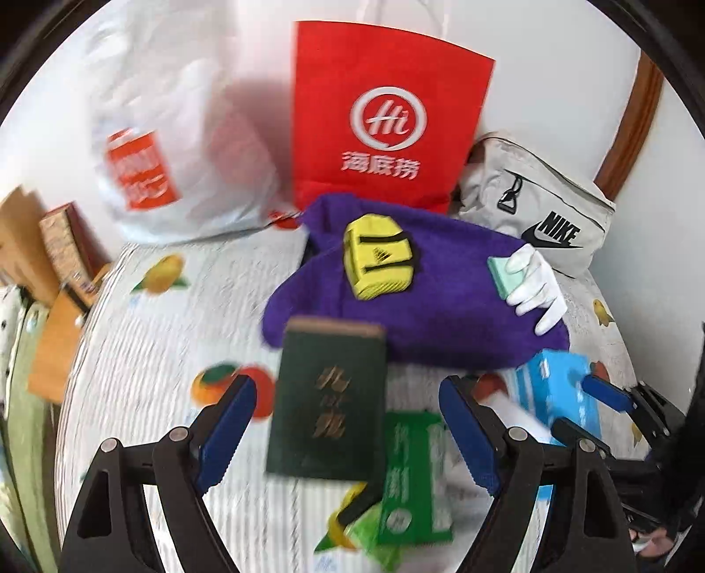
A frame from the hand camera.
Question: Width across the yellow pouch located at (380, 258), please.
Answer: 8.5cm

Question: Which of the grey pouch located at (546, 220) and the red paper bag located at (387, 119) is at the front, depth-wise?
Answer: the red paper bag

Question: Does the dark green box located at (328, 396) fit in 3cm of space side to side?
Answer: nope

Question: Give the 3D distance separating the dark green box located at (328, 396) and the grey pouch located at (546, 220).
Answer: 41.7cm

Question: Give me the range from the camera to the yellow pouch located at (380, 258).
Answer: 30.7cm

